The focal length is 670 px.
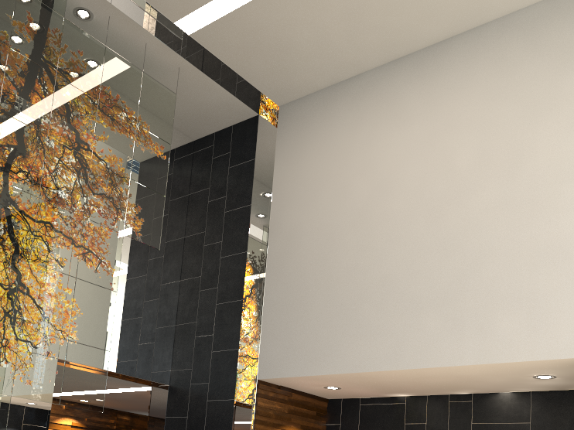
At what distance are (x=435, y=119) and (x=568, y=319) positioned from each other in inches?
92.5

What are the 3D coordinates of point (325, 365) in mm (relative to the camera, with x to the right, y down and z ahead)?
(379, 1425, 6347)

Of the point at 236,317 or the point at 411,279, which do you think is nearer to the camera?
the point at 411,279

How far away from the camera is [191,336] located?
7.65m

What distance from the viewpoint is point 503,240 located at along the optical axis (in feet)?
18.8

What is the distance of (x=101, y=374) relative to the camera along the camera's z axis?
5.80m

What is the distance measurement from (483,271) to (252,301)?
8.39ft

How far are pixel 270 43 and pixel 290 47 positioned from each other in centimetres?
20

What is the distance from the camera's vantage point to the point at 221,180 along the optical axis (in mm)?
8266

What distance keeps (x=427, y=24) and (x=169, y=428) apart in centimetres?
487

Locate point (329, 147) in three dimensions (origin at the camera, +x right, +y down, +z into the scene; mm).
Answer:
(440, -669, 7359)

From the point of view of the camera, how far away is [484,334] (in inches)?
216

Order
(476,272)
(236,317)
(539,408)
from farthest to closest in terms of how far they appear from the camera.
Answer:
1. (236,317)
2. (539,408)
3. (476,272)

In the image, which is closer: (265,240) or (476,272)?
(476,272)

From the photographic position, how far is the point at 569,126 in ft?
19.0

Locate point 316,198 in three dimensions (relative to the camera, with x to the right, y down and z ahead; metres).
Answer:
(0.30, -0.16, 7.22)

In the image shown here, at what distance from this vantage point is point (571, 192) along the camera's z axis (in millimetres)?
5556

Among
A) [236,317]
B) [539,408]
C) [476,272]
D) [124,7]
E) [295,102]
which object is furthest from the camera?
[295,102]

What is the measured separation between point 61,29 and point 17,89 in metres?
0.82

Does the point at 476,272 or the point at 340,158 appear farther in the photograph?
the point at 340,158

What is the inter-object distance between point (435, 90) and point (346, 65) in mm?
1039

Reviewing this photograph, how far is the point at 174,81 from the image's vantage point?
7.77 m

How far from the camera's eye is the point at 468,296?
573cm
